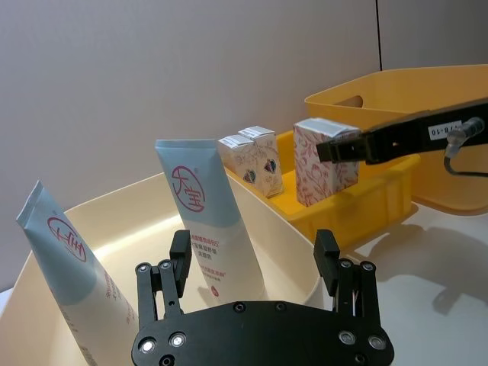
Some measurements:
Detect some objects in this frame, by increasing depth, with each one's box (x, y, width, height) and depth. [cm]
blue and white tube: [17, 181, 121, 185], 20.2 cm
blue and white tube: [156, 140, 109, 163], 21.4 cm
yellow plastic bin: [246, 131, 174, 117], 32.1 cm
cream plastic bin: [0, 175, 323, 191], 46.2 cm
yellow plastic bin: [306, 65, 182, 149], 56.8 cm

